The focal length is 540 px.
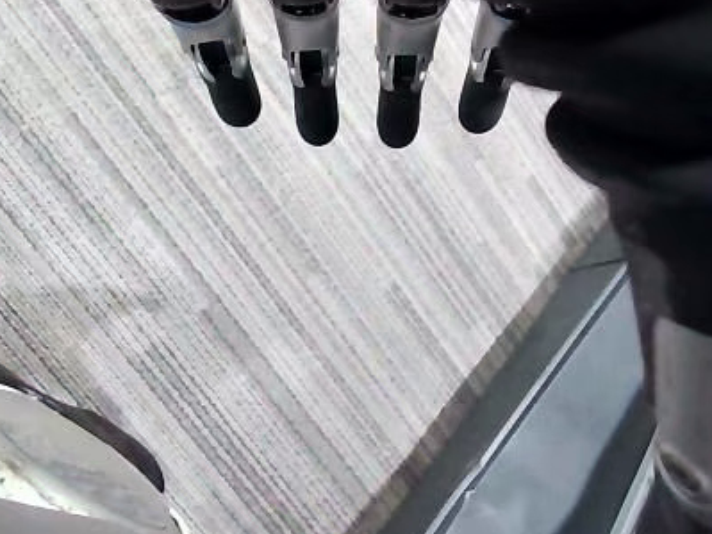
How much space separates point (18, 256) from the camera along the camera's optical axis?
1.524 feet

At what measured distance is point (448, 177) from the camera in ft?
2.336

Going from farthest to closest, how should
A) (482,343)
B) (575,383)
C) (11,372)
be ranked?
(482,343) > (575,383) > (11,372)

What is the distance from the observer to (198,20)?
0.130 meters

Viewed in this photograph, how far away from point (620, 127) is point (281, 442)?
521 mm

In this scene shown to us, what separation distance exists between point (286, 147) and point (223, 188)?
8.8 centimetres

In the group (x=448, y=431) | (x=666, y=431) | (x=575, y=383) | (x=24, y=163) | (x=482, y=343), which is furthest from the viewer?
(x=482, y=343)

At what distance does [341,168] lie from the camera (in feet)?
2.073

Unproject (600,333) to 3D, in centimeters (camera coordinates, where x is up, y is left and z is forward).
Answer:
(-7.2, -26.8, 58.8)

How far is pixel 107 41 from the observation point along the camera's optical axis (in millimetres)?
530

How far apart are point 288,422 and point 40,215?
0.289 meters

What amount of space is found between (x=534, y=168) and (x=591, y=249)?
146 mm

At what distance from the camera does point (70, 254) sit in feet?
1.581

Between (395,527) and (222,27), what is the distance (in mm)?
500

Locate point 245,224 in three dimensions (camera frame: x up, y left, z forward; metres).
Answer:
(0.044, 0.111, 0.562)

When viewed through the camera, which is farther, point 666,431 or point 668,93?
point 666,431

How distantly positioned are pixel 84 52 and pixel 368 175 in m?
0.311

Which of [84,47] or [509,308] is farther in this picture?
[509,308]

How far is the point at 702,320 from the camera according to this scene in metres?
0.065

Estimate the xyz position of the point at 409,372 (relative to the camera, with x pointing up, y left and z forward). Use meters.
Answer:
(-0.120, -0.062, 0.622)

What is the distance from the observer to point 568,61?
0.193ft

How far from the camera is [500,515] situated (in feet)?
1.559

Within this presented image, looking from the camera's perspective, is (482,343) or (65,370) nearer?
(65,370)
